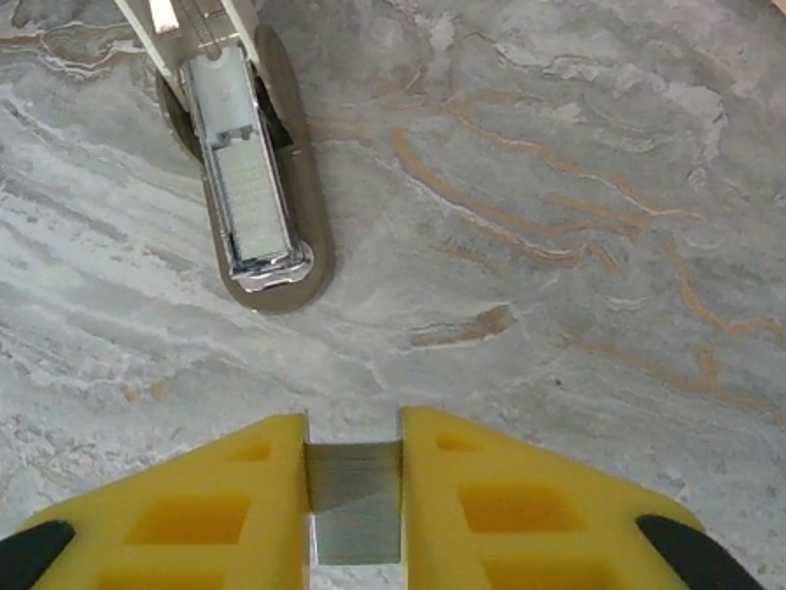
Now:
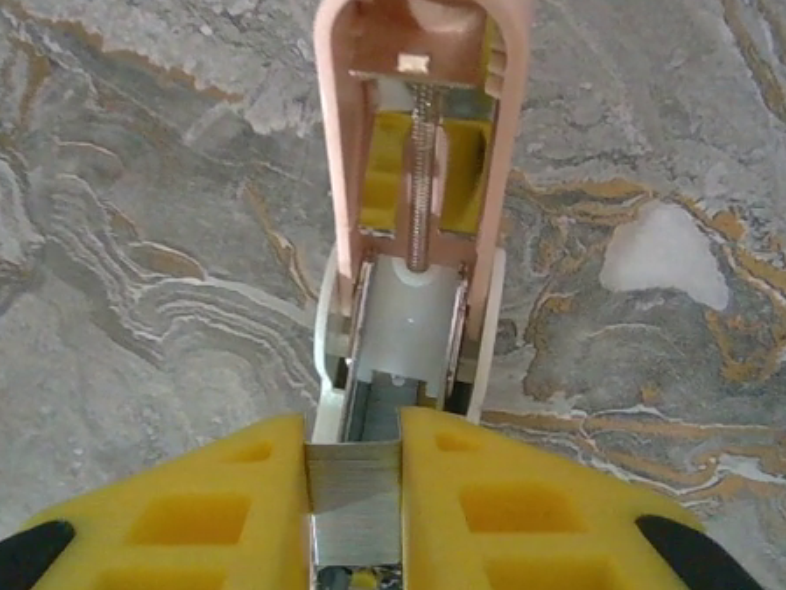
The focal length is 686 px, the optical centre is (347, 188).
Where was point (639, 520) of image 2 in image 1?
on the gripper
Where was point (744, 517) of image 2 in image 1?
[123, 74]
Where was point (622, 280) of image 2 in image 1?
out of view
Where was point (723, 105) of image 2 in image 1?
out of view
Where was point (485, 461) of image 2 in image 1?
on the gripper
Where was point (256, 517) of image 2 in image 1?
on the gripper
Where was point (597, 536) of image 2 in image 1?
on the gripper
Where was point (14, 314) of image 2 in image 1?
out of view
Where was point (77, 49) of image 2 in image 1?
out of view
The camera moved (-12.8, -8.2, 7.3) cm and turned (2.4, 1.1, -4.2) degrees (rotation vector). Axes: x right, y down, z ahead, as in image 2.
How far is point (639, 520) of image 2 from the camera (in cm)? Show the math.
Match in image 1: it moves with the camera, so can't triangulate
Depth ≈ 6.3 cm
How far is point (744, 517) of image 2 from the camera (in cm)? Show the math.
Match in image 1: (123, 74)
Lens distortion: small
With the camera's turn undone = (123, 74) rotated by (-2.4, -1.1, 4.2) degrees = (118, 86)
Parallax in x = 118 − 744 = -626 px
Pixels from centre = 118 − 347 = -229 px
Depth = (focal length × move right − pixels from centre × move ahead) ÷ parallax = (686 × (-12.8) − (-229) × 7.3) ÷ (-626) = (-8780.8 − (-1671.7)) ÷ (-626) = -7109.1 ÷ (-626) = 11.4 cm
